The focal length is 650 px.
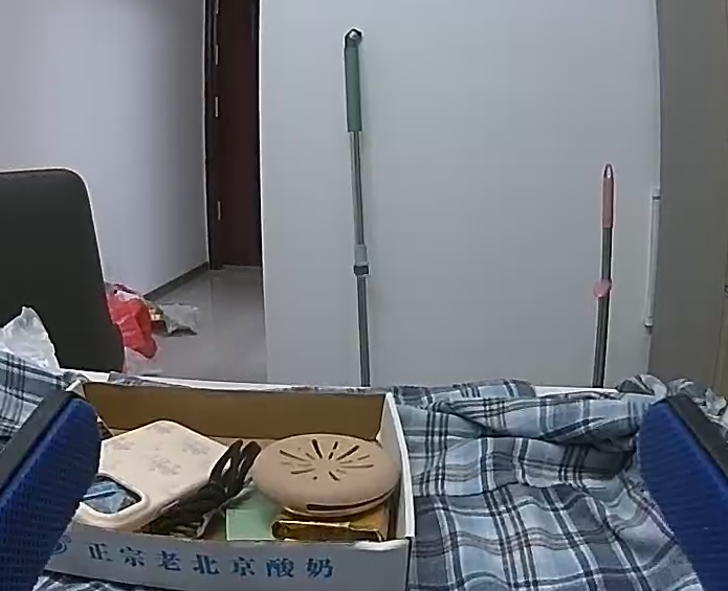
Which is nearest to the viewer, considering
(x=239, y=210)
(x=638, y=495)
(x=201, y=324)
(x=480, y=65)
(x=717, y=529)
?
(x=717, y=529)

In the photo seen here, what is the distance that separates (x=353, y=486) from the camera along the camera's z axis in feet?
1.094

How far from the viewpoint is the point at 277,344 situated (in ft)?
5.266

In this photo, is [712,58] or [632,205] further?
[632,205]

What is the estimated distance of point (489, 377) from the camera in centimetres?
153.9

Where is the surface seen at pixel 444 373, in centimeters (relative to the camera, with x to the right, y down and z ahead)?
(19.5, 19.3, 155.3)

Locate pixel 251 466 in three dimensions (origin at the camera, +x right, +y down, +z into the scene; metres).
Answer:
(-0.068, 0.106, 0.384)

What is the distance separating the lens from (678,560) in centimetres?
29.9

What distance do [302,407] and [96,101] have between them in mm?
2892

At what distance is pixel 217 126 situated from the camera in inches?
164.74

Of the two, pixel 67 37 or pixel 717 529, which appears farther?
pixel 67 37

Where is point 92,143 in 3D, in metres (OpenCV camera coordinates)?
(-1.323, -0.709, 2.870)

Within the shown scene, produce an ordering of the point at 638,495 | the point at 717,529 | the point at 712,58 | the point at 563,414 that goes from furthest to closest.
the point at 712,58, the point at 563,414, the point at 638,495, the point at 717,529

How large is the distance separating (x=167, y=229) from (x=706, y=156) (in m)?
3.285

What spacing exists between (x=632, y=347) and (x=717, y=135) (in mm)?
642

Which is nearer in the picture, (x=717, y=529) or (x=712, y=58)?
(x=717, y=529)

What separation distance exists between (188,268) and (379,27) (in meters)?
2.967

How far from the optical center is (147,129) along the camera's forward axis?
3.409 metres

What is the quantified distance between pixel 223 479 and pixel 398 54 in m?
1.234

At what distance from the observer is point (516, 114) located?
1393mm

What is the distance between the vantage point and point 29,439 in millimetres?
92

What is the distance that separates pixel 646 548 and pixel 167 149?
12.290 ft

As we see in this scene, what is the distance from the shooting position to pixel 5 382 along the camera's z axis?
17.89 inches
